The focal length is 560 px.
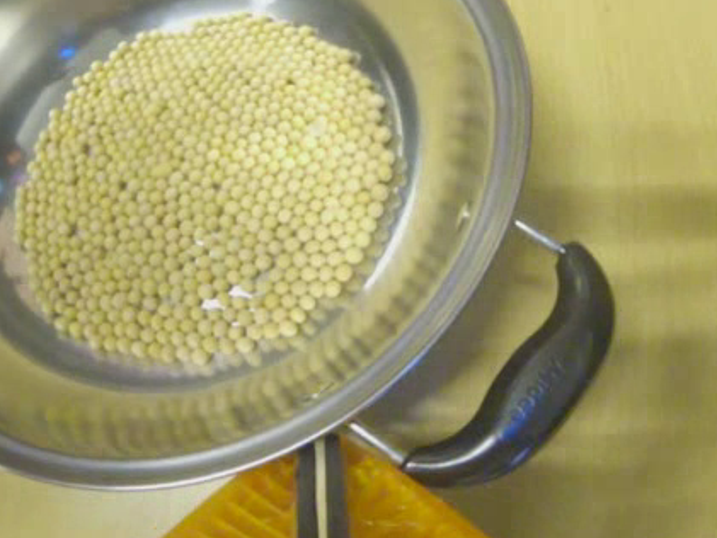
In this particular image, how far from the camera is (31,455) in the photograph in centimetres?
13.8

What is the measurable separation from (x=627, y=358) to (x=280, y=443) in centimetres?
13.7

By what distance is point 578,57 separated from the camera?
0.234 meters

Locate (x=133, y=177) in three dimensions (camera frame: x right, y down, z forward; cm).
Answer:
(-9.8, -4.4, 22.0)

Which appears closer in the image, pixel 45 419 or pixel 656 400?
pixel 45 419

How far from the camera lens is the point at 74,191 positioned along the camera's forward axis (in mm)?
220

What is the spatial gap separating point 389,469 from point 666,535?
0.135 metres

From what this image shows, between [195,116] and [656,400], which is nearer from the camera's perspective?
[656,400]

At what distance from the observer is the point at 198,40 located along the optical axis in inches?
9.20

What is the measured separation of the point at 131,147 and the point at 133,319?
88mm

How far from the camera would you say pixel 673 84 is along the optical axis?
225 mm

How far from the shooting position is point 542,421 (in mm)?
141

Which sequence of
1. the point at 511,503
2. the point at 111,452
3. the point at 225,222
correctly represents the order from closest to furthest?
the point at 111,452, the point at 511,503, the point at 225,222

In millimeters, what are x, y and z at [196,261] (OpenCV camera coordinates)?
(-63, -3, 208)

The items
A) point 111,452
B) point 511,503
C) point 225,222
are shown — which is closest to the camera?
point 111,452

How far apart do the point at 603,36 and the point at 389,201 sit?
0.523 feet

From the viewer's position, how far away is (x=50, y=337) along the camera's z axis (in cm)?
20.0

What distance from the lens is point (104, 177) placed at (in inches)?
8.70

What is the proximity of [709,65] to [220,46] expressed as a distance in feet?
0.830

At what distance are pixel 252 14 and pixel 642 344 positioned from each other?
0.788 ft

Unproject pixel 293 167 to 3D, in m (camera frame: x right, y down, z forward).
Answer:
(-0.026, -0.046, 0.215)

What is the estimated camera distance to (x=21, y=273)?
0.211 m
